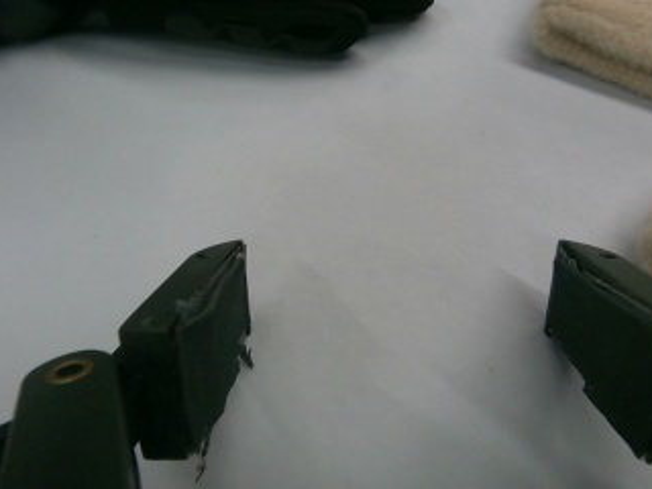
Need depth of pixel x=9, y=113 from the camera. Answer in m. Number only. 0.155
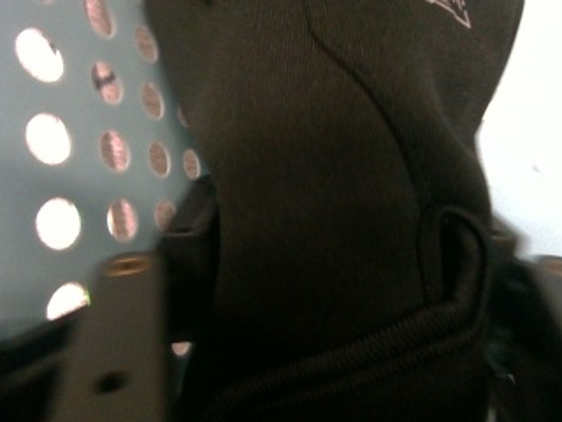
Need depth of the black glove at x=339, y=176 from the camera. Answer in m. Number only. 0.072
